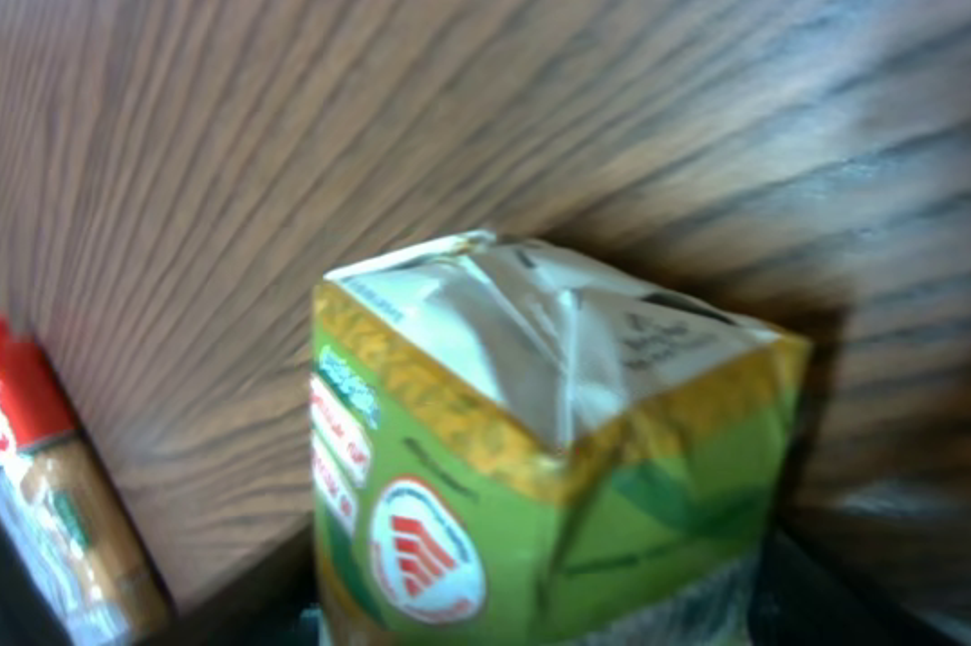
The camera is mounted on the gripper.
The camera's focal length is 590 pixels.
For alignment with the white round badge, would you move the gripper left or right? -> left
Before approaching the green packet, how far must I move horizontally and vertically to be lined up? A rough figure will do. -> 0.00 meters right, 0.04 meters up
